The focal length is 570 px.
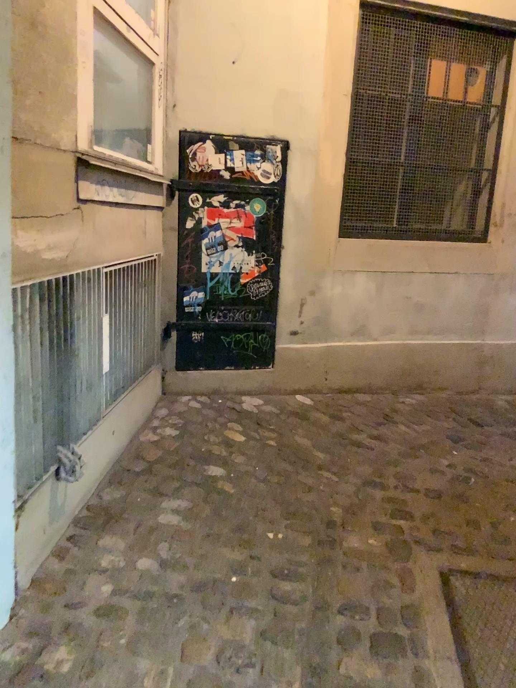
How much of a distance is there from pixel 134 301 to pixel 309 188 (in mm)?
1216

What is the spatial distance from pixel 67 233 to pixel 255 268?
58.2 inches

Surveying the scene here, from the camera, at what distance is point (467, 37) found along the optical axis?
338 cm

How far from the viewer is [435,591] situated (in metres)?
1.79

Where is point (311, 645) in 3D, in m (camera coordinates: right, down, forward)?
(0.15, 0.85, 1.56)

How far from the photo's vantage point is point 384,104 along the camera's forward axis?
3.26 m

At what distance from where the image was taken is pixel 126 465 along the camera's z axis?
2.39 metres

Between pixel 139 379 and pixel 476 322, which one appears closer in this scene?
pixel 139 379

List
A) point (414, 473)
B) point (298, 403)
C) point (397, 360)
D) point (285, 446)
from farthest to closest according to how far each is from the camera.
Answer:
point (397, 360) → point (298, 403) → point (285, 446) → point (414, 473)

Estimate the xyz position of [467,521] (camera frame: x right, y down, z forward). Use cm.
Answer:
(81, 71, 218)

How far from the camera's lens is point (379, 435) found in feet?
9.62

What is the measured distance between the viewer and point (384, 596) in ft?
5.75

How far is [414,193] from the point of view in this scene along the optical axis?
3.45m

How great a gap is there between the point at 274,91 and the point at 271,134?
21cm

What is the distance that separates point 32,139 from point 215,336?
5.80 ft

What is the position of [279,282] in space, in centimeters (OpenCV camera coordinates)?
(13, -31, 322)

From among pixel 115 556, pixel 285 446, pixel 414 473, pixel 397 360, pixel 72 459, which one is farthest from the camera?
pixel 397 360

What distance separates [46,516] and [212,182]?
1.86 meters

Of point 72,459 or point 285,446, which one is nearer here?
point 72,459

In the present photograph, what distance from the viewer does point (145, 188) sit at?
259cm

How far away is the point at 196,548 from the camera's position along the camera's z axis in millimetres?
1927

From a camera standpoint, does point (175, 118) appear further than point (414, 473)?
Yes

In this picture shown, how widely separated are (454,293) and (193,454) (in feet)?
6.62
